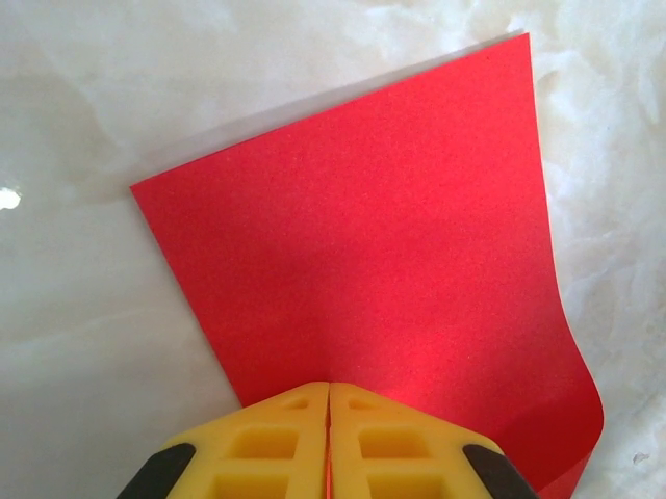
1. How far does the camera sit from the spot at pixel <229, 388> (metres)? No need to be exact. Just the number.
0.08
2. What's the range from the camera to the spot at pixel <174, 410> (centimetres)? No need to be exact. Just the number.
8
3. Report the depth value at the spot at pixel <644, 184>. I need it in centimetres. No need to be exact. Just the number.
13
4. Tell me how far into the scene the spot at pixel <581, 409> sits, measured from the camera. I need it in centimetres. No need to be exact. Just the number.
14
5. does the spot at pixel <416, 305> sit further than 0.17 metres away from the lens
No
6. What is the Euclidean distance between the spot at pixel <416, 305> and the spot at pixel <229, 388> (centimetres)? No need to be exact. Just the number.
5
